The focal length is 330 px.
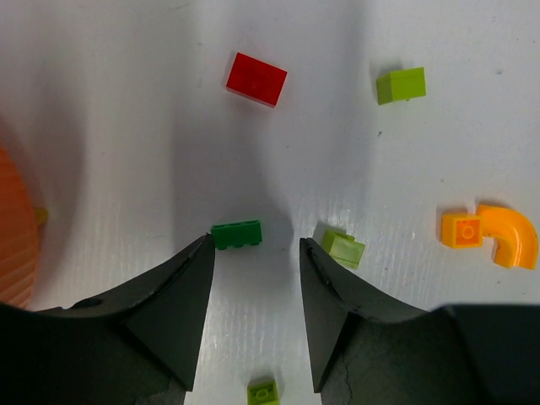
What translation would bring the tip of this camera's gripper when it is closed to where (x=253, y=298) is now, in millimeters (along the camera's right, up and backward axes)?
(-2, -31, -21)

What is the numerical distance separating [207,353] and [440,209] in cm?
14.4

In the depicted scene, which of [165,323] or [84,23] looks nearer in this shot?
[165,323]

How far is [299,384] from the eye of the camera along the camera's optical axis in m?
0.180

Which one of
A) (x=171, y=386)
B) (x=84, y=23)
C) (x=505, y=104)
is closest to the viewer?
(x=171, y=386)

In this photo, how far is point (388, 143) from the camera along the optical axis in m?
0.164

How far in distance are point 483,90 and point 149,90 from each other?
0.163 metres

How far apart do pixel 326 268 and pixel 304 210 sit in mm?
64

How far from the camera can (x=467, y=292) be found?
181 mm

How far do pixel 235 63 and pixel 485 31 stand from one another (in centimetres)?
12.4

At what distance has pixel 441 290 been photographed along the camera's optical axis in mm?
180

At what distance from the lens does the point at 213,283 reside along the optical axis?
167 mm

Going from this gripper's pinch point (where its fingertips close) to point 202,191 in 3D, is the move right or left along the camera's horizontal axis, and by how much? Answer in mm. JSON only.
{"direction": "left", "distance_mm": 26}

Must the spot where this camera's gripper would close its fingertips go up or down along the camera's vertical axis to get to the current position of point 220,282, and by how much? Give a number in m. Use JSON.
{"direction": "down", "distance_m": 0.022}

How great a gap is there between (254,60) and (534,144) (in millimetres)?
152

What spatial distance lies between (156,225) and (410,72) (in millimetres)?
137

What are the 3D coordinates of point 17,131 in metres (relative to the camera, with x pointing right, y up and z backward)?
(-0.114, 0.033, -0.148)

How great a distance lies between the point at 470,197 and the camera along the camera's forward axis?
0.173 meters

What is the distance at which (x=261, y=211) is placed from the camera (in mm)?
164

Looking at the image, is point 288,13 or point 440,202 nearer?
point 288,13

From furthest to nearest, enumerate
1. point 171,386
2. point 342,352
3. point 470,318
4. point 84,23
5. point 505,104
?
1. point 505,104
2. point 84,23
3. point 171,386
4. point 342,352
5. point 470,318

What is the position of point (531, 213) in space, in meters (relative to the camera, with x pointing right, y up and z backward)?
(0.143, -0.005, -0.177)

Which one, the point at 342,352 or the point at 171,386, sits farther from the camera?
the point at 171,386

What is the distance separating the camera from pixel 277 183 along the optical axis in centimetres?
16.2

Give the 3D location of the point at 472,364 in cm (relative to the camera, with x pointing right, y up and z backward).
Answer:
(1.9, -1.5, -3.0)

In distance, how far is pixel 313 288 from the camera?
106 millimetres

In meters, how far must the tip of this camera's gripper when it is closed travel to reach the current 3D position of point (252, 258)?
0.020
